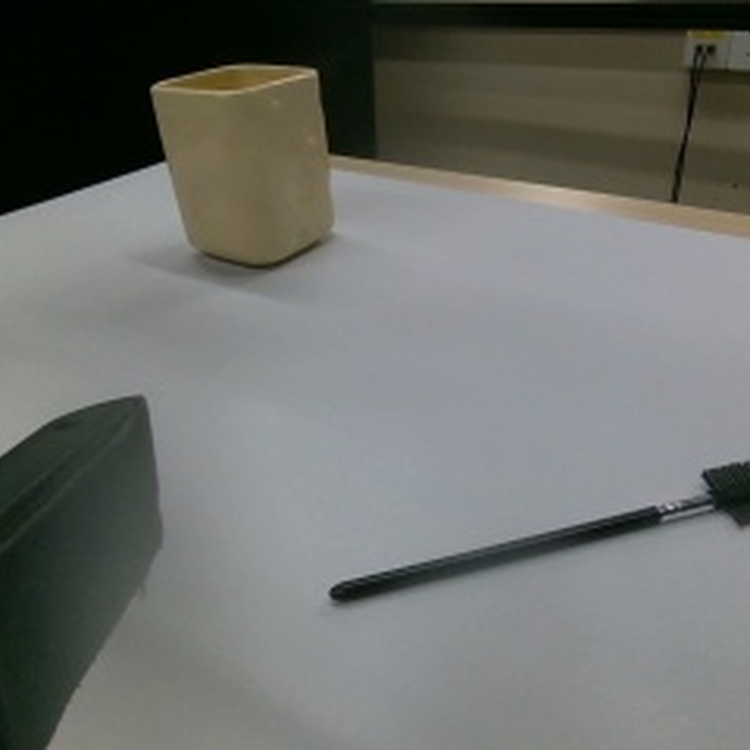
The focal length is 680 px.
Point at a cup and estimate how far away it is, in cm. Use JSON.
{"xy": [239, 114], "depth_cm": 38.4}
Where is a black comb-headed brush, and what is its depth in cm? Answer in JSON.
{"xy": [748, 495], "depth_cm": 23.9}
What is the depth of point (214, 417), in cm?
30.6
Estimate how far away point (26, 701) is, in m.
0.062
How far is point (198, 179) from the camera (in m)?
0.418
